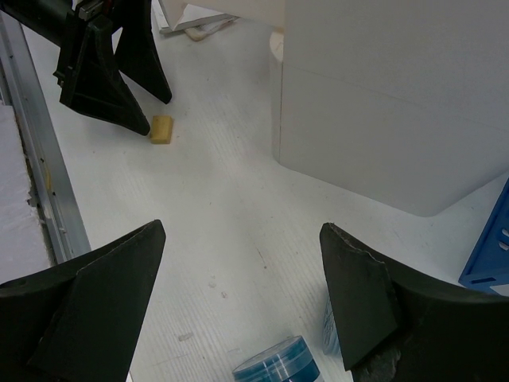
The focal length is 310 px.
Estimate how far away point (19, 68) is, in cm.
44.1
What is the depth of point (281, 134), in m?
0.292
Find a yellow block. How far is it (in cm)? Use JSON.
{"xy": [161, 128], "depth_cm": 36.3}
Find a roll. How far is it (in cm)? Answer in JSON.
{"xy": [278, 362], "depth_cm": 22.4}
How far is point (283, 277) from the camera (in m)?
0.305
